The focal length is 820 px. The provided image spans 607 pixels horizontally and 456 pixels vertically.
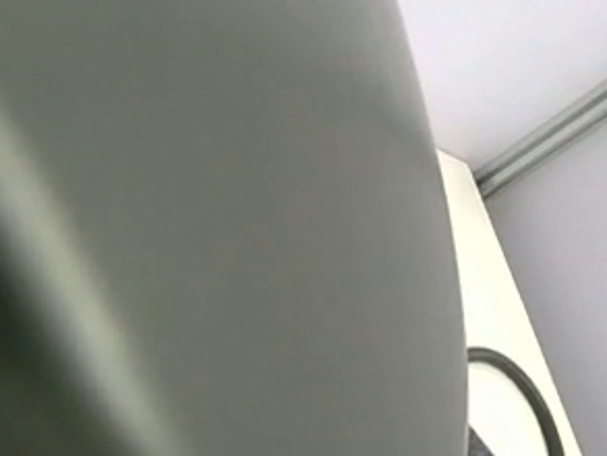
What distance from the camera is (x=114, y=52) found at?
0.185ft

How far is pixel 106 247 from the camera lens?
0.169 ft

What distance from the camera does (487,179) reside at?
100.7 cm

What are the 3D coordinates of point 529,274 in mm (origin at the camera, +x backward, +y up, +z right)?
(-953, -56, 269)

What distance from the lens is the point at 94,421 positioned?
0.162 ft

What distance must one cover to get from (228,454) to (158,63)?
28mm

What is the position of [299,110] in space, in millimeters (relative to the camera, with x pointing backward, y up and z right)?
(-78, 11, 0)

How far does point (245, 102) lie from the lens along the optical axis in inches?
2.74

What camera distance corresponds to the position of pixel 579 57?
89.1 cm

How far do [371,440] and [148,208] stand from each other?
0.112ft

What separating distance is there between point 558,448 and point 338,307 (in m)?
0.742

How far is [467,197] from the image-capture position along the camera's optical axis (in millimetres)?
943

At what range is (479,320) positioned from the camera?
0.791 m

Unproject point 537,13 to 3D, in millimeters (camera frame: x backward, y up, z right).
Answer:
(-824, 212, 234)

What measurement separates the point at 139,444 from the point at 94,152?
0.060 feet

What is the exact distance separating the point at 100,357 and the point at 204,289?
0.011 m

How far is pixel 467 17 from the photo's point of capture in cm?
81.2

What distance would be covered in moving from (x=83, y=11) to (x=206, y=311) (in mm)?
21
